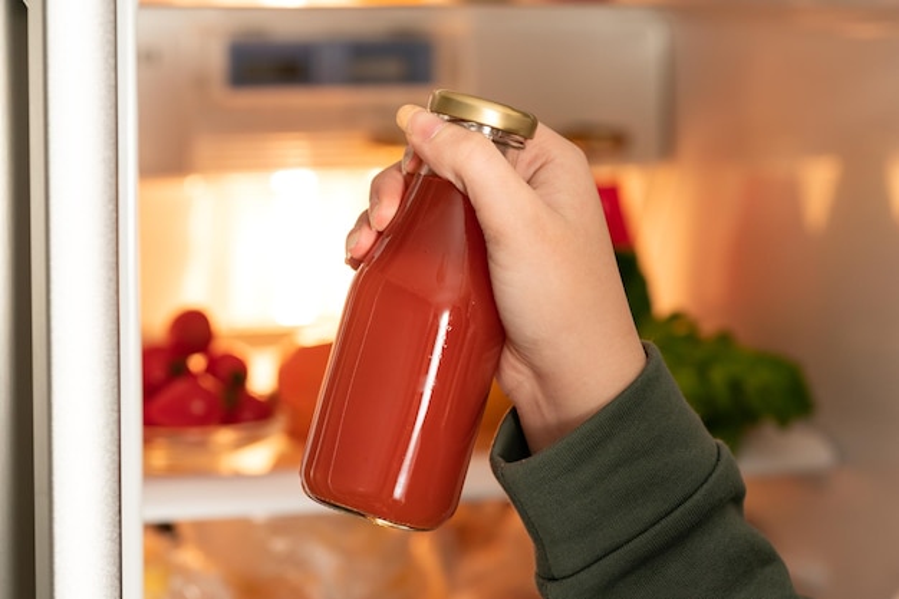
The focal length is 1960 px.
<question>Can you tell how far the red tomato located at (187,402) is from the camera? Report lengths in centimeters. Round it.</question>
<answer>123 centimeters, roughly.</answer>
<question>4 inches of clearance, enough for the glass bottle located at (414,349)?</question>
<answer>Yes</answer>
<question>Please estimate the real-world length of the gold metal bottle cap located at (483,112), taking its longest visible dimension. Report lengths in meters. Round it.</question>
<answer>Probably 0.04 meters.</answer>
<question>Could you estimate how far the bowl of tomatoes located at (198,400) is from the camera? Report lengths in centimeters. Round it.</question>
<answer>123 centimeters or so.</answer>
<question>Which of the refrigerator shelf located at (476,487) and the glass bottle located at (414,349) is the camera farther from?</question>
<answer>The refrigerator shelf is the farther one.</answer>
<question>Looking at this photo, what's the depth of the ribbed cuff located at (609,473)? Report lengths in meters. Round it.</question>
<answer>Estimated at 0.87 meters.</answer>
